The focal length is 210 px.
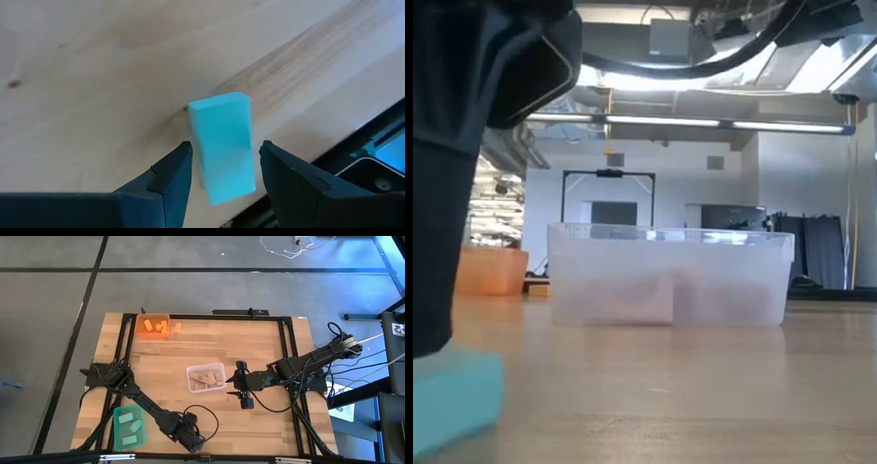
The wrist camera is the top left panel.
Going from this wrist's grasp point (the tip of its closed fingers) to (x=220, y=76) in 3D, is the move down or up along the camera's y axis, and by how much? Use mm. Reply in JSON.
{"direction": "up", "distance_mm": 42}

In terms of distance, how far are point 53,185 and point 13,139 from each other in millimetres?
31

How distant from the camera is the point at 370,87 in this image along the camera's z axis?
0.538 feet

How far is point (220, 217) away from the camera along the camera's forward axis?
0.518ft

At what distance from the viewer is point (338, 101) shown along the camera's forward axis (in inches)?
6.19

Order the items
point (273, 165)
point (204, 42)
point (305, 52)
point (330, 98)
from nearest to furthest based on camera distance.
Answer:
point (273, 165), point (204, 42), point (305, 52), point (330, 98)

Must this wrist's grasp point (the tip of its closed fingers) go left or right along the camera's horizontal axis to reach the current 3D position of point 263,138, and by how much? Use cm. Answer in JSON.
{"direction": "right", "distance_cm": 3.2}

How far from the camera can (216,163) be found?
0.366 ft

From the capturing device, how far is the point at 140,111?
11.0cm

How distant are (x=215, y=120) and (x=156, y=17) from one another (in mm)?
57

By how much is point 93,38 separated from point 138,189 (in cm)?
7.2

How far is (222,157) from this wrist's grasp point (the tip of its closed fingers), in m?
0.004

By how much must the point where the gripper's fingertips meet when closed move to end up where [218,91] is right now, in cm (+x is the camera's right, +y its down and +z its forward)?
(-0.2, -3.3, 1.1)

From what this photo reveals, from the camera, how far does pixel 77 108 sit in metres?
0.100

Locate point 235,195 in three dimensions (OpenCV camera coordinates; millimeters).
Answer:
(19, 48, 123)

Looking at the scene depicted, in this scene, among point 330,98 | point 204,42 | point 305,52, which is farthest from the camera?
point 330,98

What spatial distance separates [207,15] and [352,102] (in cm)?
13.7

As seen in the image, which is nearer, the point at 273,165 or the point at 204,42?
the point at 273,165

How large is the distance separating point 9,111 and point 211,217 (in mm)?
137

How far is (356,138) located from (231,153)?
0.129 meters

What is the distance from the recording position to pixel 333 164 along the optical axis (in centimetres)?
16.0

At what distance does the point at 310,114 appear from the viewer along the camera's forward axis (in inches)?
5.98

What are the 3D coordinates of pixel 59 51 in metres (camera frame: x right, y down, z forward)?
(-0.064, -0.028, 0.089)

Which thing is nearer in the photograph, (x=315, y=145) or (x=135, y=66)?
(x=135, y=66)

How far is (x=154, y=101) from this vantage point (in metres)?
0.110

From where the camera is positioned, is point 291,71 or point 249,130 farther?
point 291,71

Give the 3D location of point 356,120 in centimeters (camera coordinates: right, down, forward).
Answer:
(12.9, 0.3, 17.2)
